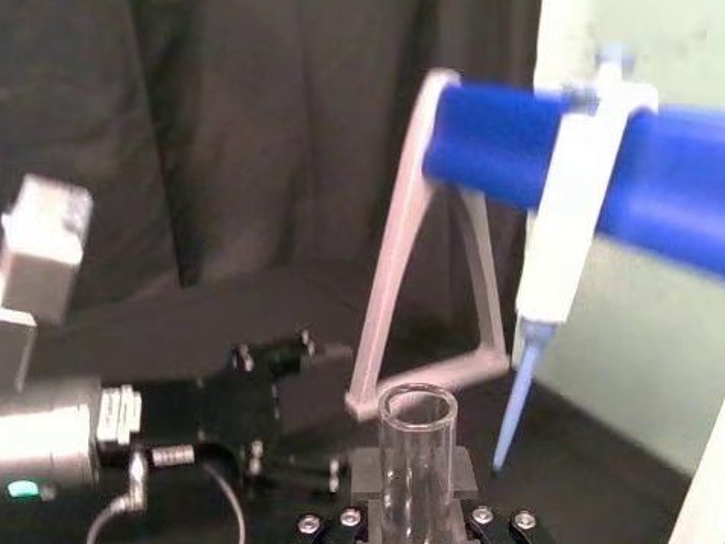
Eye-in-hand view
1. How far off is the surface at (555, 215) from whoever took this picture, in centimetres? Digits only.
30.7
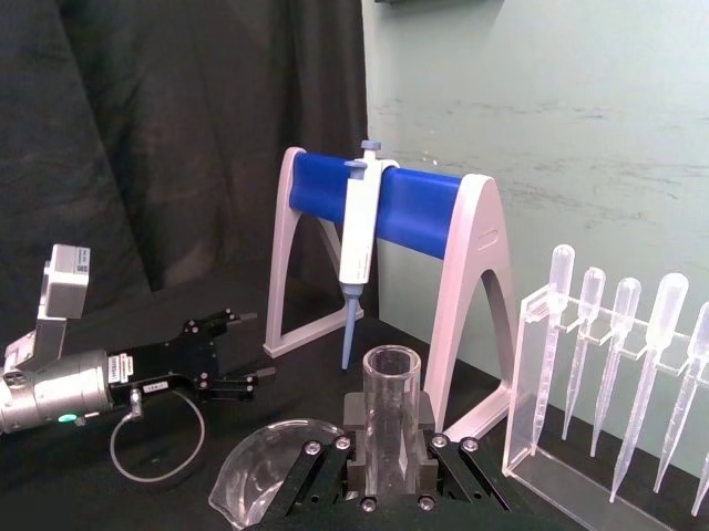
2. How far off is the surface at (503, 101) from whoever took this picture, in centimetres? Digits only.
72.8
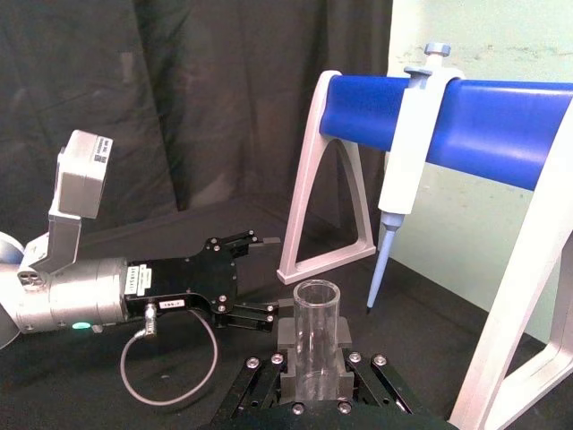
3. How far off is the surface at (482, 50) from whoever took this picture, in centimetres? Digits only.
63.6
